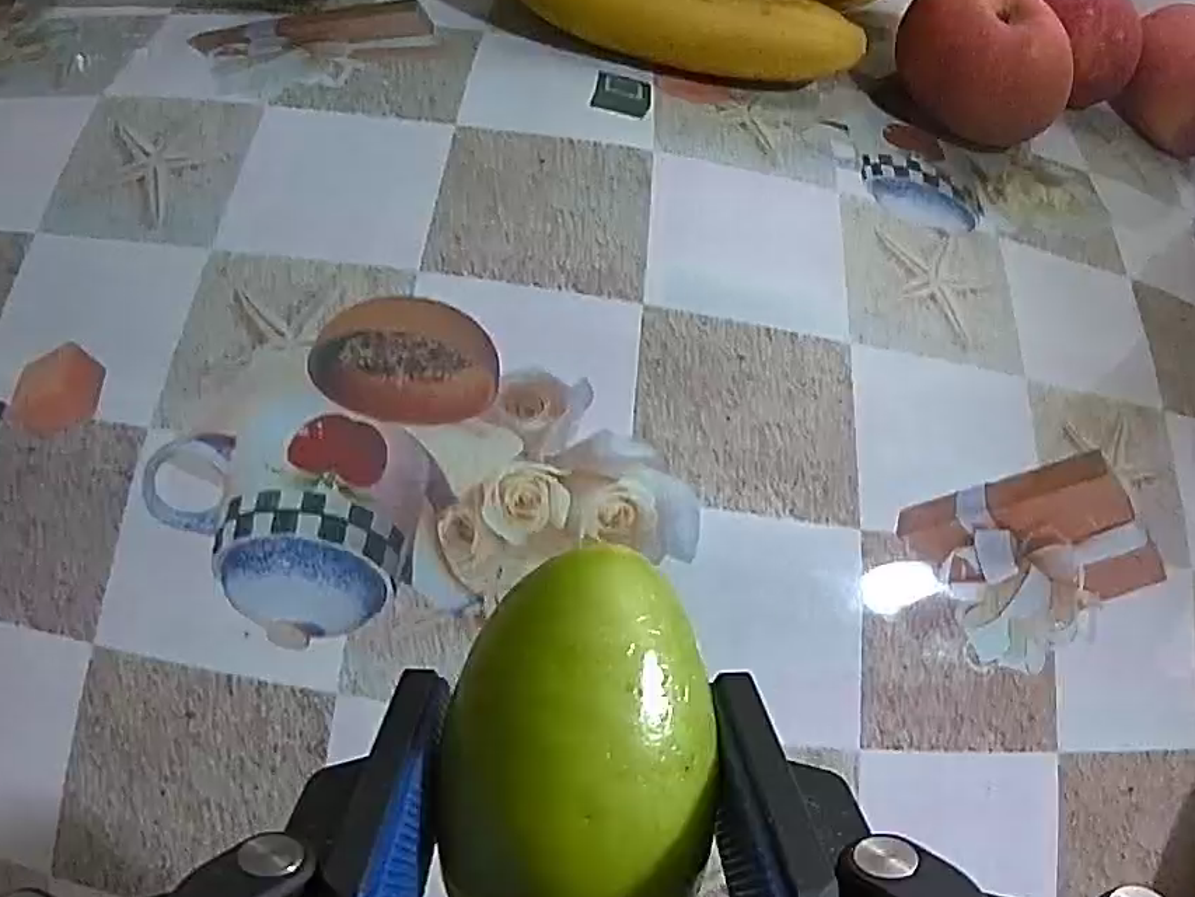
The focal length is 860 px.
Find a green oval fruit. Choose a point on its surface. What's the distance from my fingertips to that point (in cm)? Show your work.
Where the fingertips would meet: at (563, 690), depth: about 13.1 cm
Green oval fruit: at (577, 756), depth: about 8.9 cm
Forward = object depth - fingertip depth = 8.9 - 13.1 = -4.2 cm
Right of the fingertips: about 0.2 cm
Down from the fingertips: about -0.3 cm
Total distance = sqrt(forward^2 + right^2 + down^2) = sqrt((-4.2)^2 + 0.2^2 + (-0.3)^2) = 4.2 cm
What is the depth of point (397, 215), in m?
0.256
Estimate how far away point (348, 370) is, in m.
0.234
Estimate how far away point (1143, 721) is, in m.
0.217
